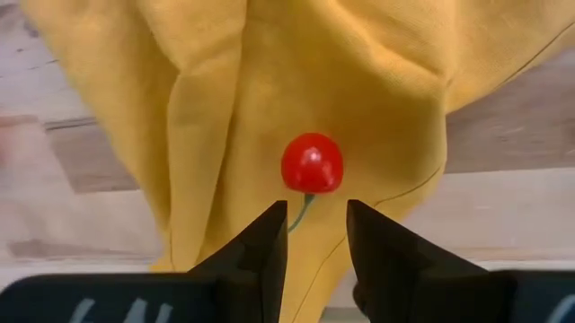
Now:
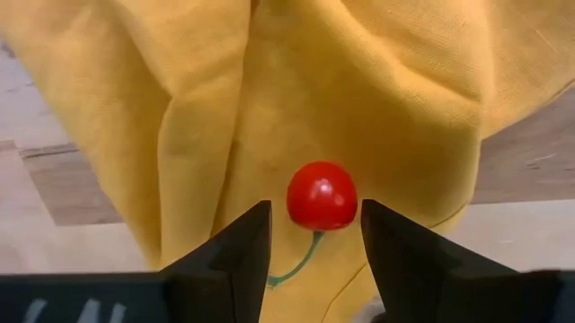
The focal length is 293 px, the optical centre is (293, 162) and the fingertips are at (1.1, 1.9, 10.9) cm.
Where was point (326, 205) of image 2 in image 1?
[316, 171]
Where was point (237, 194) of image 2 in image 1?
[237, 159]
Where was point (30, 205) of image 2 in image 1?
[52, 174]
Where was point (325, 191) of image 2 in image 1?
[315, 159]
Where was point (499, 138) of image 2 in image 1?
[468, 112]
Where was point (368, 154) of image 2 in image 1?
[353, 125]
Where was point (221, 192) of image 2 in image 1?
[223, 158]
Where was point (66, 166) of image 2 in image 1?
[83, 138]
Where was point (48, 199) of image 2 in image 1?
[68, 169]
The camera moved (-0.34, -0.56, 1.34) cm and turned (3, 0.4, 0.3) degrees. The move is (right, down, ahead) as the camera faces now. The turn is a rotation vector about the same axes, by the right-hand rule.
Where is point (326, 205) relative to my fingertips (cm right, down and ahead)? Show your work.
Match in image 1: (316, 171)
Lens distortion: small
With the camera's turn undone = (316, 171) rotated by (-3, -0.4, -0.3) degrees = (314, 186)
Shift in y = 186 - 205 = -19 px
Pixels from centre = 186 - 162 = 24 px
Depth = (focal length × move down - pixels from centre × move ahead) / shift = (293 × (-0.56) - 24 × 1.34) / (-19) = (-164.08 - 32.16) / (-19) = -196.24 / (-19) = 10.3 cm
Right of the camera = (x - centre x) × depth / focal length = (326 - 293) × 10.3 / 293 = 1.2 cm
Down from the camera = (y - centre y) × depth / focal length = (205 - 162) × 10.3 / 293 = 1.5 cm
From the fingertips = (right, down, depth) - fingertips = (1.2, 1.5, 10.3) - (1.1, 1.9, 10.9) = (0.1, -0.4, -0.6) cm
Between the fingers? yes
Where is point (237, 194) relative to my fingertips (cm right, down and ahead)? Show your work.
Match in image 1: (237, 159)
Lens distortion: small
With the camera's turn undone = (237, 159) rotated by (-3, -0.4, -0.3) degrees = (235, 175)
Shift in y = 175 - 194 = -19 px
Pixels from centre = 175 - 162 = 13 px
Depth = (focal length × move down - pixels from centre × move ahead) / shift = (293 × (-0.56) - 13 × 1.34) / (-19) = (-164.08 - 17.42) / (-19) = -181.5 / (-19) = 9.6 cm
Right of the camera = (x - centre x) × depth / focal length = (237 - 293) × 9.6 / 293 = -1.8 cm
Down from the camera = (y - centre y) × depth / focal length = (194 - 162) × 9.6 / 293 = 1.0 cm
From the fingertips = (right, down, depth) - fingertips = (-1.8, 1.0, 9.6) - (1.1, 1.9, 10.9) = (-2.9, -0.9, -1.3) cm
Between the fingers? maybe
